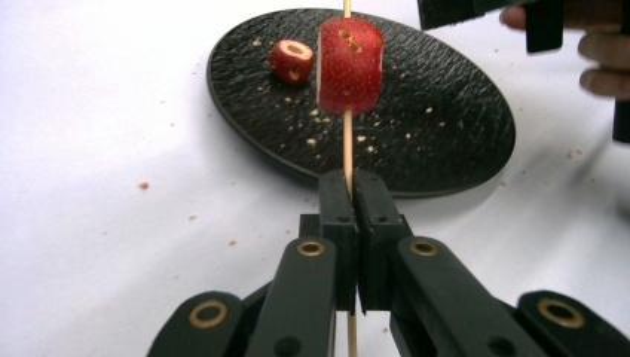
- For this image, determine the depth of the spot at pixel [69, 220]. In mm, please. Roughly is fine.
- 146 millimeters
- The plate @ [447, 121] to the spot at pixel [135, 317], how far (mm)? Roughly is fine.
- 211 millimeters
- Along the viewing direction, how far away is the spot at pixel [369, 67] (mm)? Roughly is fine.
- 97 millimeters
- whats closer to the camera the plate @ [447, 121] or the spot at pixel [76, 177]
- The spot at pixel [76, 177]
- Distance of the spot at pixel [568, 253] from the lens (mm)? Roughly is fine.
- 178 millimeters
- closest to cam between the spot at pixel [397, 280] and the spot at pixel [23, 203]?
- The spot at pixel [397, 280]
